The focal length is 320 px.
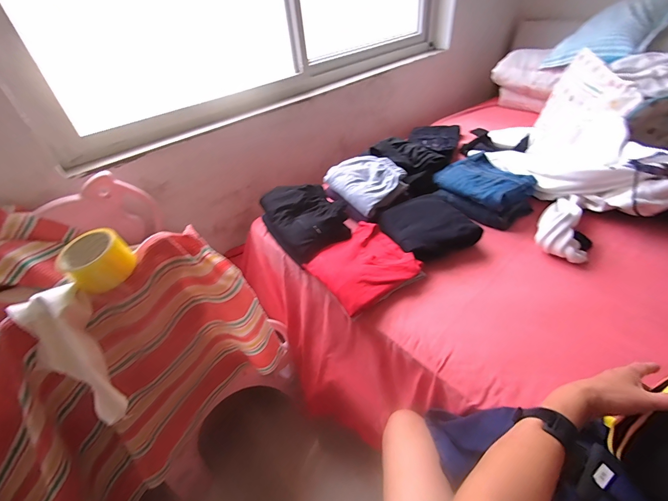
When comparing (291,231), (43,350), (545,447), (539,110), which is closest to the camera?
(545,447)

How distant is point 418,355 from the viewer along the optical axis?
2.160 ft

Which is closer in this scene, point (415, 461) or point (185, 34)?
point (415, 461)

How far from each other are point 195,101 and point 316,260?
0.719 m

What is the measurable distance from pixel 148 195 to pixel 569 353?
107.3 centimetres

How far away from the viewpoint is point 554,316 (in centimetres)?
68.2

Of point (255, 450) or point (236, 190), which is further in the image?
point (236, 190)

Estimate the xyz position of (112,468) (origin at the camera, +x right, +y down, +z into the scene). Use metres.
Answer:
(-0.503, 0.495, 0.717)

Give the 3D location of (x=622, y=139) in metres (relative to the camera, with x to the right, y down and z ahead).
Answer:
(0.847, -0.325, 0.956)

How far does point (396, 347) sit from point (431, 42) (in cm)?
161.1

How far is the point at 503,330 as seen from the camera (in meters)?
0.673

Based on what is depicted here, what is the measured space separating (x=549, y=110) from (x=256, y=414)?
1.522 meters

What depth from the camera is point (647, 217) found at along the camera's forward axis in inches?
33.90

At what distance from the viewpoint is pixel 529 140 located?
117.0cm

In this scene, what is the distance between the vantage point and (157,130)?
3.346 feet

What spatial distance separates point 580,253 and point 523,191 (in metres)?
0.232

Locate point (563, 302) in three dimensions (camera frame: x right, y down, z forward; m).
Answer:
(0.500, 0.115, 0.704)

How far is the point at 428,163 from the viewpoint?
1029 millimetres

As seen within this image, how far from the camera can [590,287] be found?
723mm

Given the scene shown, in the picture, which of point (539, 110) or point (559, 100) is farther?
point (539, 110)

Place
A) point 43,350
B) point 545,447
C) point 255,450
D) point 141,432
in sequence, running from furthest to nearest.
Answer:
point 255,450 > point 141,432 > point 43,350 > point 545,447

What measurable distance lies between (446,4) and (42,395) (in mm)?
1989

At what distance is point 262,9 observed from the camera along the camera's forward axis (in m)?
1.107
